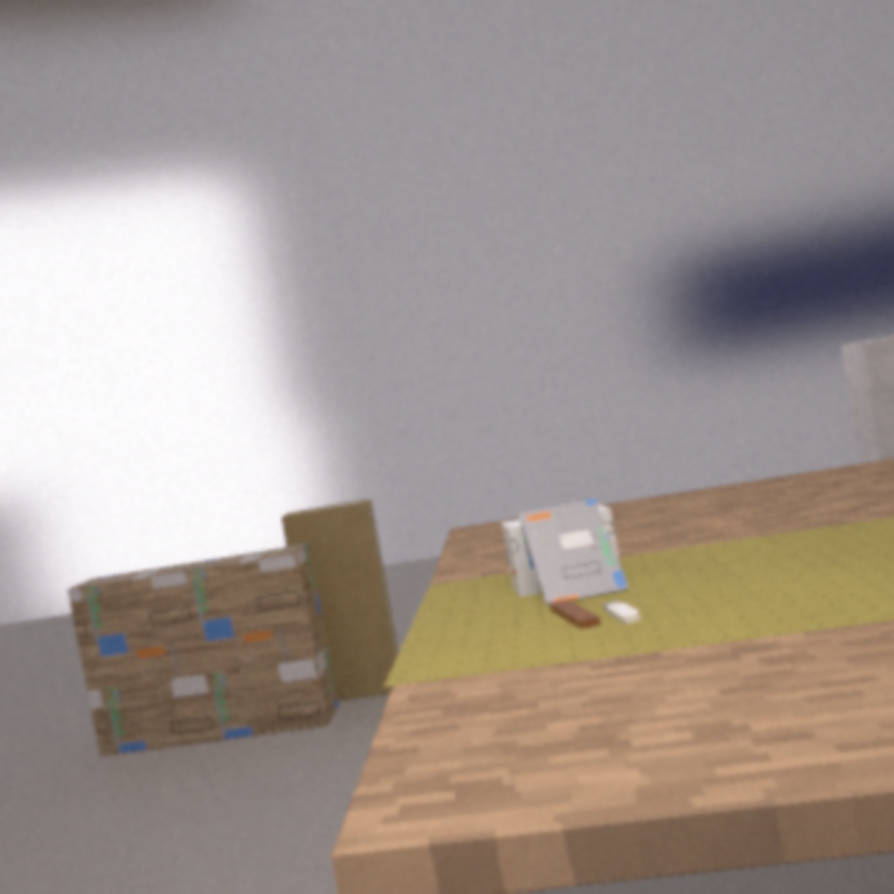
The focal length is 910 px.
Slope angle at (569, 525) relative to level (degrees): 50°
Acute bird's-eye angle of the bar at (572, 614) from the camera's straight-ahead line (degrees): 12°
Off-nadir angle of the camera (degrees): 86°
